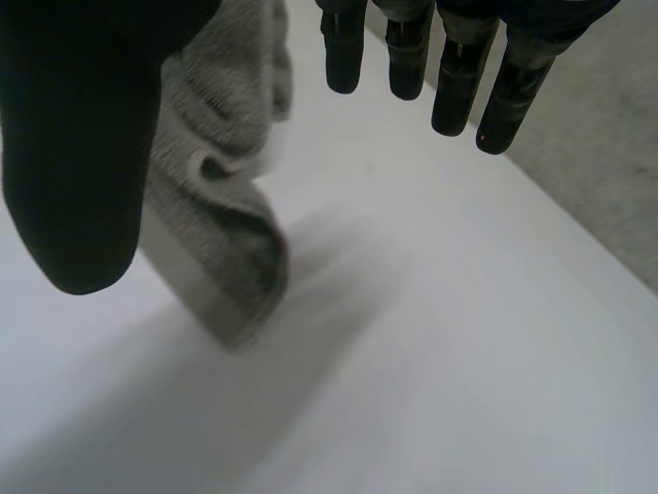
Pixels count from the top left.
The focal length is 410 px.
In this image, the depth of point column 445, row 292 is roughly 37.5 centimeters.
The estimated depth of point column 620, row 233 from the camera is 59.9 centimeters.
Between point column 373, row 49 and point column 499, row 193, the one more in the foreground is point column 499, row 193.
